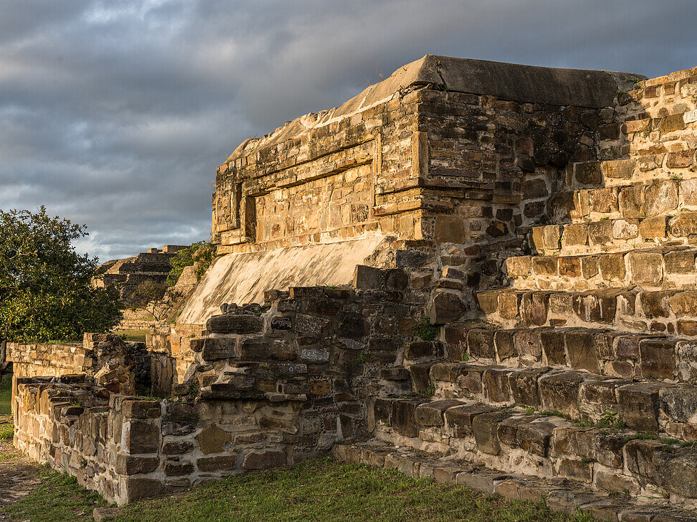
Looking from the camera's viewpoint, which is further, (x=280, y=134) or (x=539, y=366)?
(x=280, y=134)

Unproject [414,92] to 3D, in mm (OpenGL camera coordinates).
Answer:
(634, 1613, -6744)

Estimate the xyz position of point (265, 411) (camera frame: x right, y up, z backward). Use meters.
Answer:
(-0.73, -1.33, -6.19)

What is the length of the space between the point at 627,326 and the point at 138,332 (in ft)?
68.8

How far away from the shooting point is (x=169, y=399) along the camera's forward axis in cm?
591

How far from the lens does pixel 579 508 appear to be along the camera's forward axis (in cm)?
398

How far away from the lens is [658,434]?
4215mm

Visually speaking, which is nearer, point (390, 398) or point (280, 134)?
point (390, 398)

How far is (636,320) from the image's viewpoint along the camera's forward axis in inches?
197

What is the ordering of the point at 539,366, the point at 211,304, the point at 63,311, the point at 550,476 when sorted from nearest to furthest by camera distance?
the point at 550,476
the point at 539,366
the point at 211,304
the point at 63,311

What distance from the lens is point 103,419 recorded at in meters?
6.21

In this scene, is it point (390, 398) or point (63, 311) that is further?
point (63, 311)

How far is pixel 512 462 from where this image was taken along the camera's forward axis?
16.1ft

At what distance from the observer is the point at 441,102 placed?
671 cm

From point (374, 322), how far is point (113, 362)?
5.63 meters

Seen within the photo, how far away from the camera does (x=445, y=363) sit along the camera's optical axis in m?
6.10

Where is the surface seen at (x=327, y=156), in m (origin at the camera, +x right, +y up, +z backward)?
(-0.25, 1.22, -8.24)

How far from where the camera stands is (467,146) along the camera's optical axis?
6.76 meters

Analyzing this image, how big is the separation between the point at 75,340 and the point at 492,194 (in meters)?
12.5

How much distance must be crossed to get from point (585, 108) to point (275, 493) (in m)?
4.91

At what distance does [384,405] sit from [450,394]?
0.65m

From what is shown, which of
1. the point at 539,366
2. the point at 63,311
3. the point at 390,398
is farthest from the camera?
the point at 63,311

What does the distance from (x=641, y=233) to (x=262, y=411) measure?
11.6 feet
